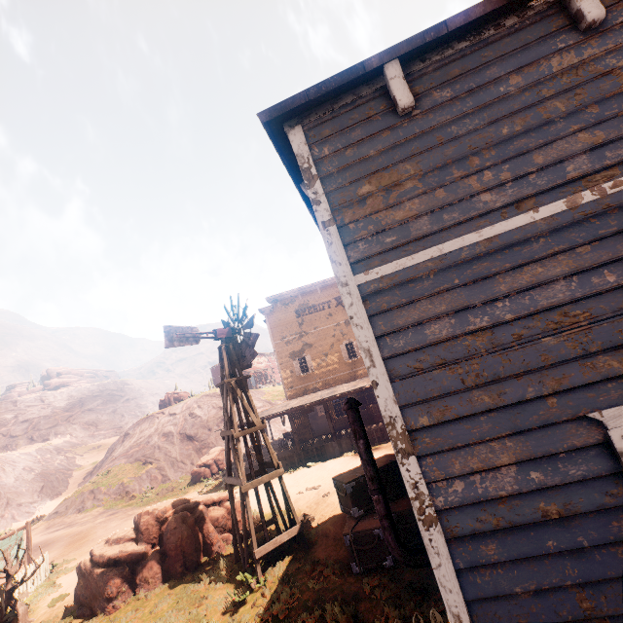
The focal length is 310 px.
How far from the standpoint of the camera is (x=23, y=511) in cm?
3186

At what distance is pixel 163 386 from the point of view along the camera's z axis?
3054 inches

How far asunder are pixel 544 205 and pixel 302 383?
23303mm

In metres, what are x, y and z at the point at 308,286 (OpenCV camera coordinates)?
(-0.29, -2.11, 26.44)

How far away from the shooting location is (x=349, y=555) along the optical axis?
7348 millimetres

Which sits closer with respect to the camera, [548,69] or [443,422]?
[443,422]

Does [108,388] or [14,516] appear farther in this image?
[108,388]

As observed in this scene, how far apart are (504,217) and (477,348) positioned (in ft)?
4.04

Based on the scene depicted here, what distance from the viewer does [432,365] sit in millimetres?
2787

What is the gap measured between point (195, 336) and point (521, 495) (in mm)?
9752

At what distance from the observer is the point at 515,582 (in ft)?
7.73

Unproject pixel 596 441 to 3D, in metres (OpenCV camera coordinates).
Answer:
(2.18, 0.99, 2.38)

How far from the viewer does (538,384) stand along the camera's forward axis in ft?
8.36

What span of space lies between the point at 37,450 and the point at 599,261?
6628 cm

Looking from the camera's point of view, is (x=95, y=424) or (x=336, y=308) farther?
(x=95, y=424)

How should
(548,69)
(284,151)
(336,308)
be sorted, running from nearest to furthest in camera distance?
(548,69), (284,151), (336,308)

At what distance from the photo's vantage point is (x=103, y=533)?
18156 millimetres

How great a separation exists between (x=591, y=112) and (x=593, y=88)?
9.9 inches

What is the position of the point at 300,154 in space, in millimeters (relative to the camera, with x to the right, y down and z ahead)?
(-125, -1760, 3486)

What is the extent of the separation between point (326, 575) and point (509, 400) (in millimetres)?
7641

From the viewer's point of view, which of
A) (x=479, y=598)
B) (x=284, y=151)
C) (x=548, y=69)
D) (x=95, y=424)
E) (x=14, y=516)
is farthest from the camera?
(x=95, y=424)

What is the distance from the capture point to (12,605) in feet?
32.1

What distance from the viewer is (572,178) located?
275 cm
